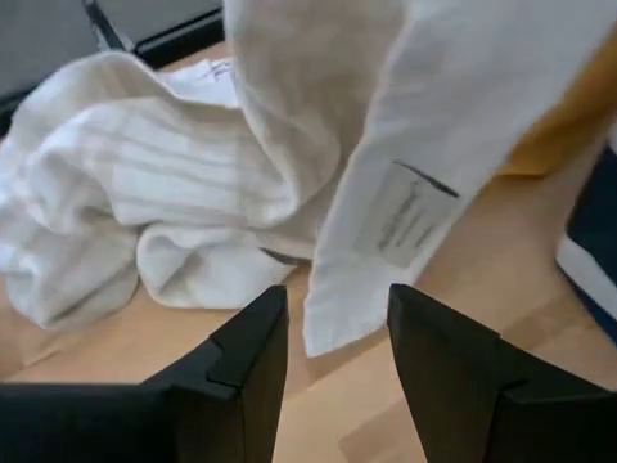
Q: Which is the more faraway one, point (76, 139) or point (536, 232)?
A: point (536, 232)
Q: Quick sanity check: point (296, 403) more than 32 centimetres out from the camera?
A: no
Q: Along the viewing direction, how far away is point (129, 133)? Report lengths in cm.
A: approx. 18.9 centimetres
Q: In this picture, how far from the camera is point (447, 391)? Report lengths in cm.
A: approx. 7.2 centimetres
Q: distance from camera to point (400, 436)? Report lengths in cm.
A: approx. 20.3 centimetres
